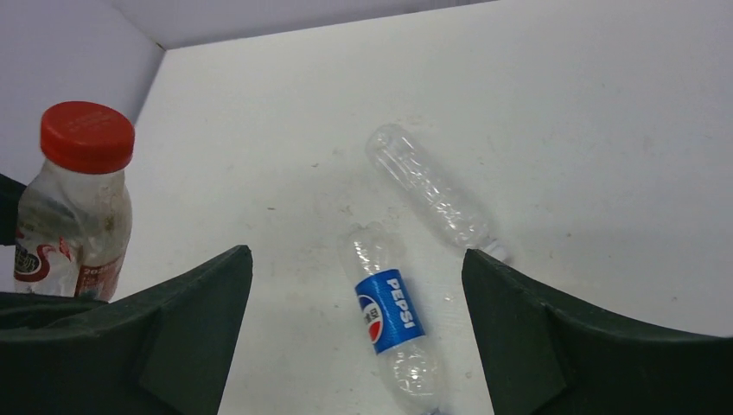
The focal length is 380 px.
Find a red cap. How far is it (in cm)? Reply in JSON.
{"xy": [87, 133], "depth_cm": 18.1}
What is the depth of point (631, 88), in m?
0.440
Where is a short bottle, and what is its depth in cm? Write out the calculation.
Position in the image: (74, 207)
Edges: (23, 194), (130, 204)
Apparent span = sqrt((130 - 23)^2 + (204 - 194)^2) = 107 px
True span: about 5.9 cm
Depth = focal length * true span / apparent span = 380 * 5.9 / 107 = 21.0 cm
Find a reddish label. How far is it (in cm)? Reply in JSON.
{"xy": [95, 283], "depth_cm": 22.9}
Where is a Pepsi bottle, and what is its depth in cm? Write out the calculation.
Position in the image: (370, 248)
Edges: (367, 330), (417, 312)
Apparent span = sqrt((417 - 367)^2 + (330 - 312)^2) = 53 px
True span: about 5.6 cm
Depth = focal length * true span / apparent span = 380 * 5.6 / 53 = 40.2 cm
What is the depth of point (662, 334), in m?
0.066
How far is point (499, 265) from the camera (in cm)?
11.8
